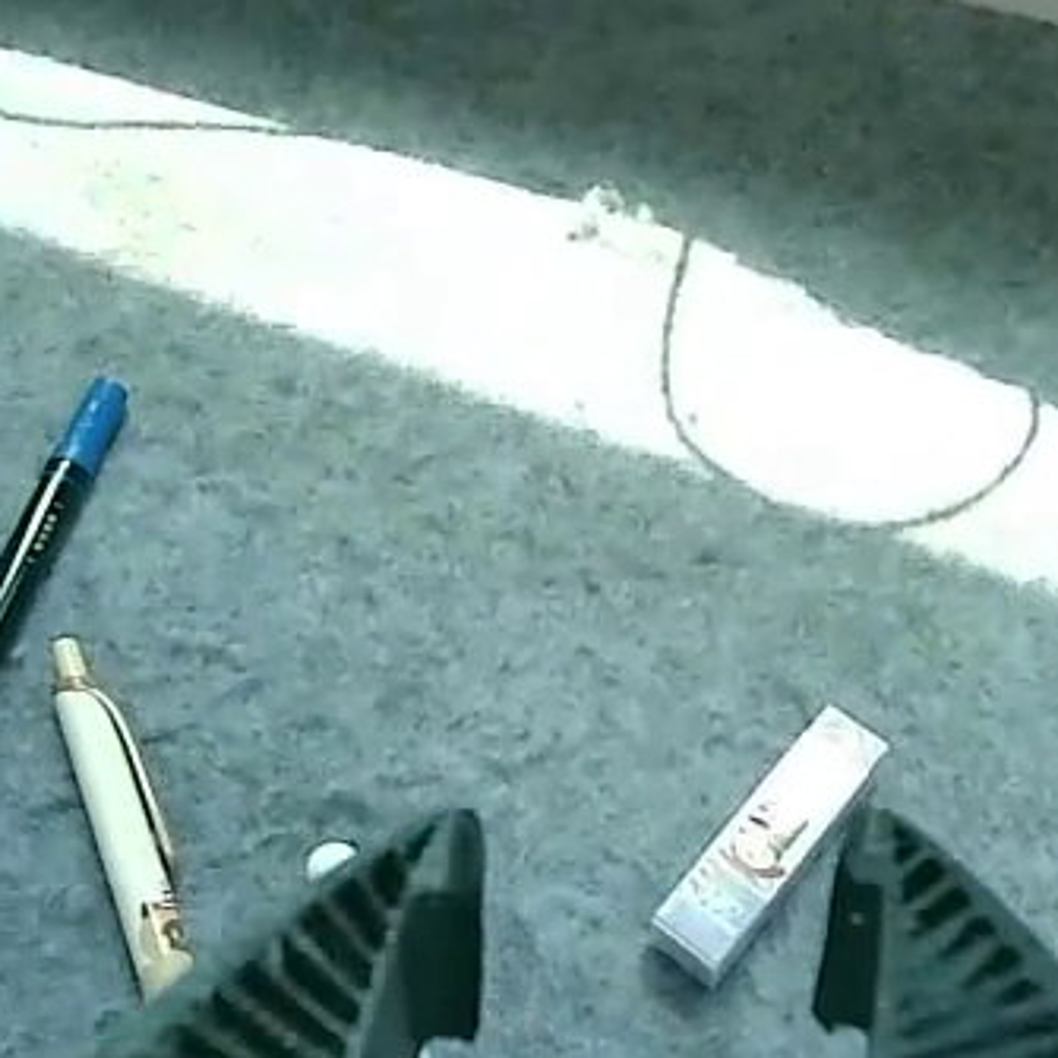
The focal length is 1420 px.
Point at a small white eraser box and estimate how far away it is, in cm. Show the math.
Position in the image: (765, 841)
Endpoints: (676, 961), (864, 723)
Size in the image = √((864 - 676)² + (961 - 723)²) = 303 px
True size ≈ 6.3 cm
Depth = focal length · true size / size in the image = 1420 · 6.3 / 303 = 29.5 cm
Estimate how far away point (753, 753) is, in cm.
30.6
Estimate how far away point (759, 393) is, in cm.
35.5
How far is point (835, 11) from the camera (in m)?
0.428
